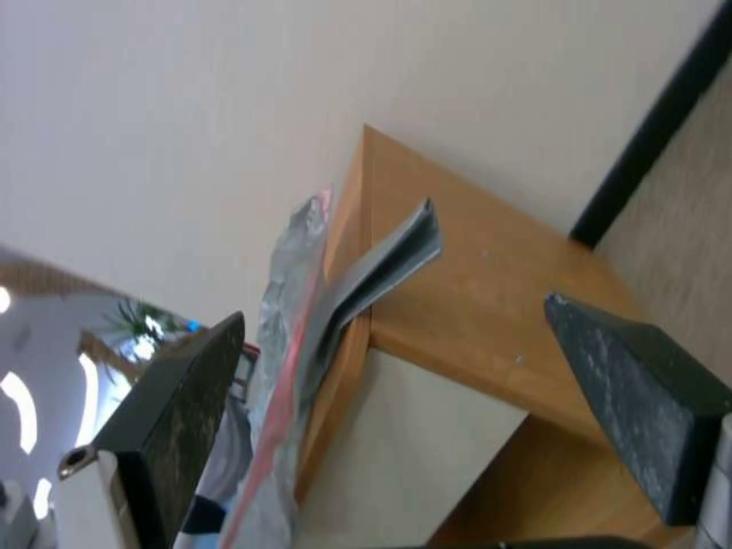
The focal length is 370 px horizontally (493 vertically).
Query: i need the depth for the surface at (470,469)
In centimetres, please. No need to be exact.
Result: 37 centimetres
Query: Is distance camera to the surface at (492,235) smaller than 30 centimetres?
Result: nope
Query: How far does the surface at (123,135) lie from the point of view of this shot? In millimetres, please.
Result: 582 millimetres
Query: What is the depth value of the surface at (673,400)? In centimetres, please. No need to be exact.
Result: 7 centimetres
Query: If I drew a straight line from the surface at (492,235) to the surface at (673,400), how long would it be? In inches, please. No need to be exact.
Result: 17 inches
